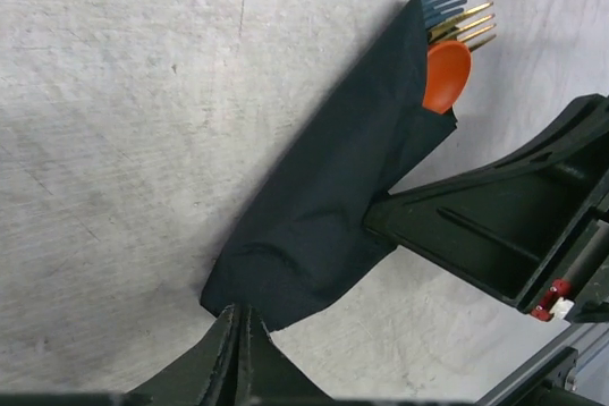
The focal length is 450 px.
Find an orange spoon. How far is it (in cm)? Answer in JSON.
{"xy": [449, 57], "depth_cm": 22.3}
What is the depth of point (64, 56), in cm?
13.7
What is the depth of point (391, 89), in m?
0.20
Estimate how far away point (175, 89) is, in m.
0.16
